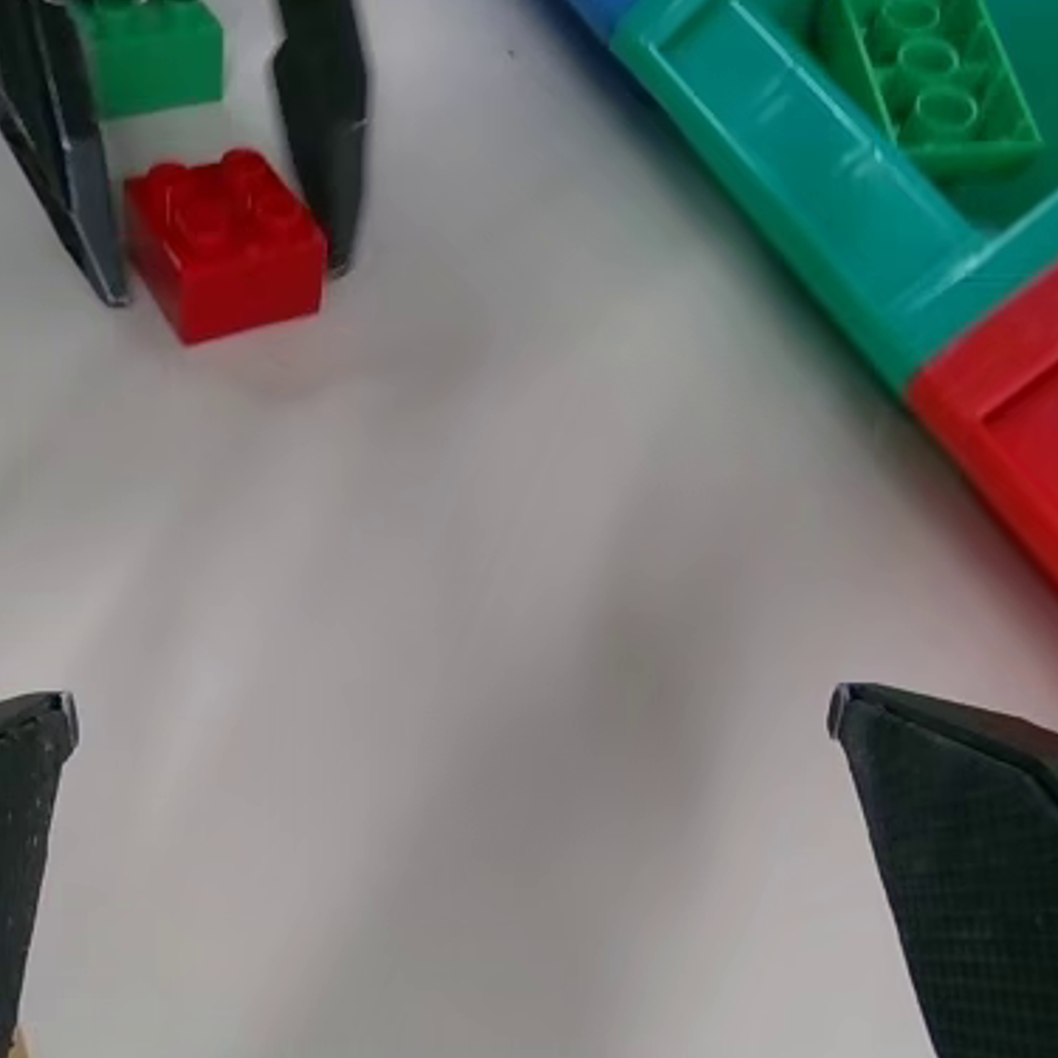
**check: width of the small red studded plastic brick at (232, 255) < 7.7 cm?
A: Yes
B: No**
A

**What distance separates the green brick at (150, 46) from the camera?
A: 15.1 cm
B: 25.1 cm
C: 41.7 cm**
B

**Say the depth of the small red studded plastic brick at (232, 255).
A: 5.0 cm
B: 22.0 cm
C: 10.5 cm**
B

